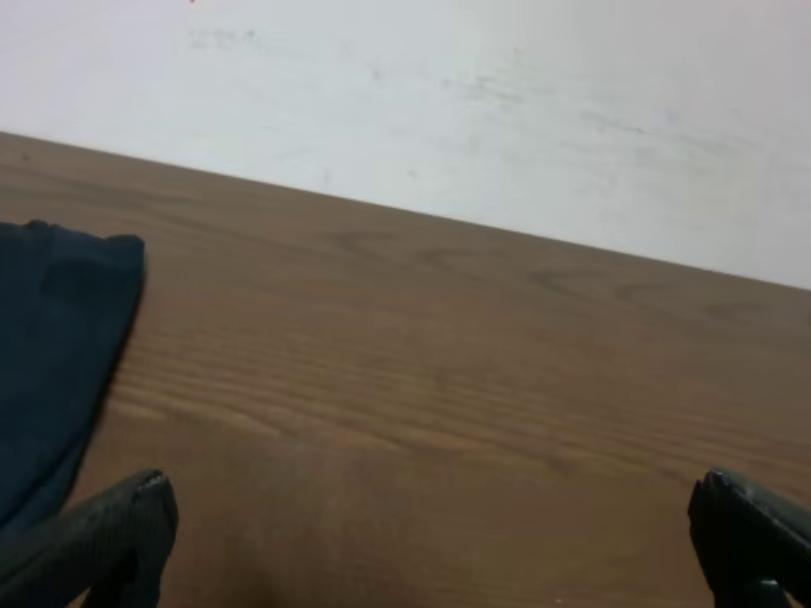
> After a 20 inches push forward along its pointing axis, is the end effector still shy of the navy garment at pixel [14, 294]? (Y/N)
N.
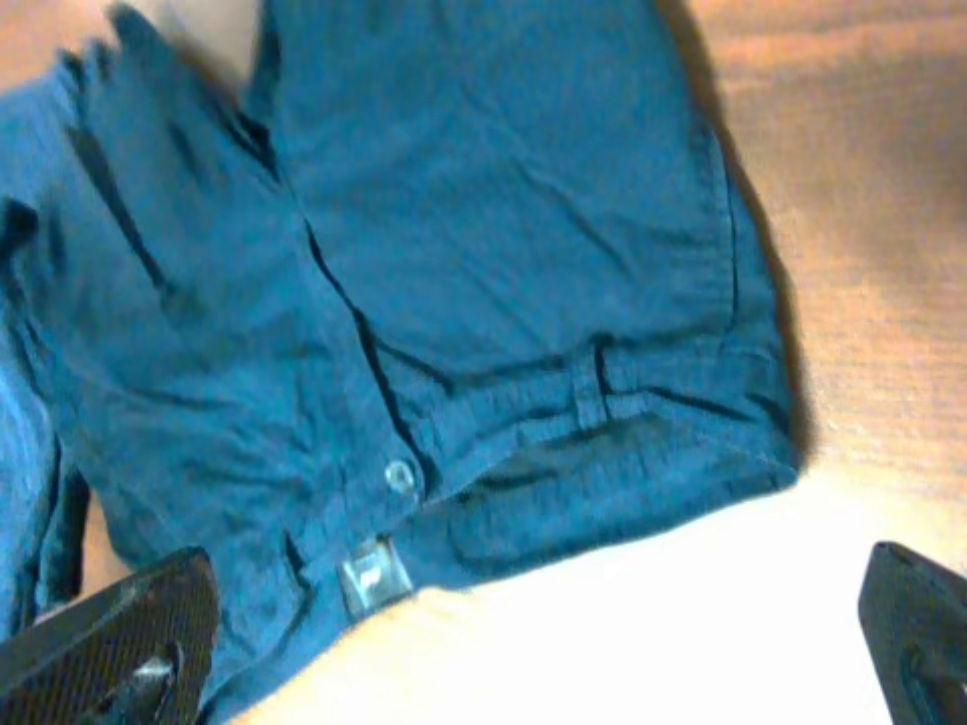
> After a 6.1 inches push forward along its pointing axis, is the end effector still shy of the navy garment at pixel [359, 313]? (Y/N)
Y.
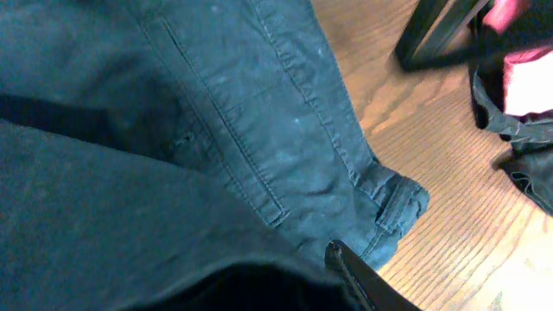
> After a 10 inches push forward along its pointing axis, is the end effector still shy of the red cloth at pixel [529, 64]? (Y/N)
N.
